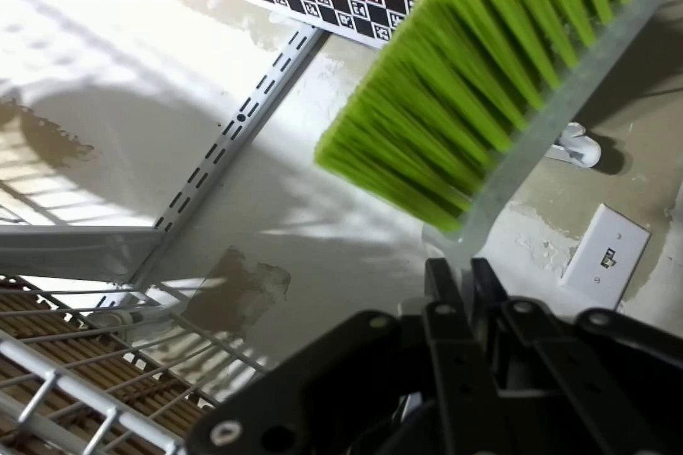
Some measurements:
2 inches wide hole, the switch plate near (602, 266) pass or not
No

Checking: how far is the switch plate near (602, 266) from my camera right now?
0.533 metres

